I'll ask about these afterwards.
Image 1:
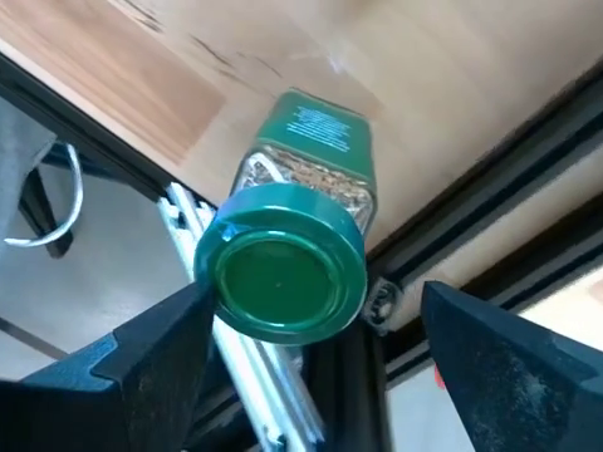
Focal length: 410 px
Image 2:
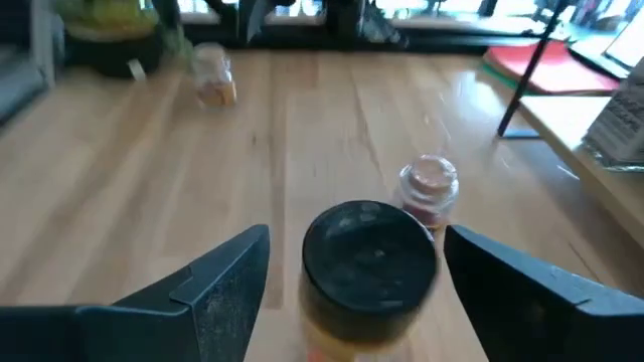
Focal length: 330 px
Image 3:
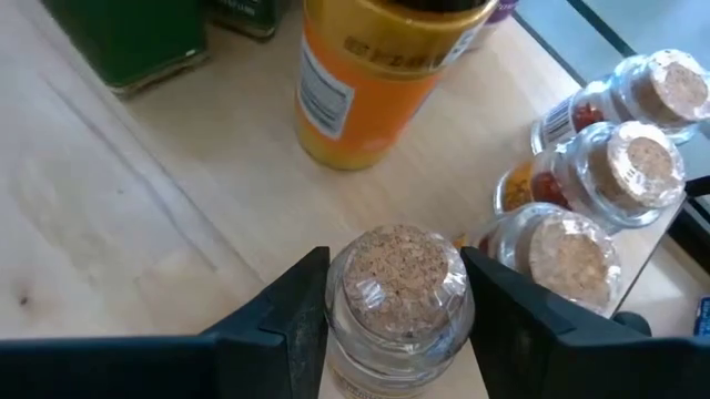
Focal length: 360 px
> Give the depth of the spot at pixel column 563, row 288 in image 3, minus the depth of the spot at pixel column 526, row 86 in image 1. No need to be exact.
-38 millimeters.
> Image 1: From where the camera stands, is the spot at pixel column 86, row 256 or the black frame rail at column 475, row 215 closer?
The black frame rail at column 475, row 215.
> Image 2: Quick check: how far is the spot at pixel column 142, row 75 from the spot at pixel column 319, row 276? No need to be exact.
408 millimeters.
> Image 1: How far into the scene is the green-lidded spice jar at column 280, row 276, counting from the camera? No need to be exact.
103 millimeters.
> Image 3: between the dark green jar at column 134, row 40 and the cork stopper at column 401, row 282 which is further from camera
The dark green jar.
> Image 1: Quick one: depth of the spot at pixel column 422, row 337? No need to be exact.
227 millimeters.
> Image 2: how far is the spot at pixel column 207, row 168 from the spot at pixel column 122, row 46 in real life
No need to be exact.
202 millimeters.
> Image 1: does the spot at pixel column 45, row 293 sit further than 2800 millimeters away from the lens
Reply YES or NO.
NO.
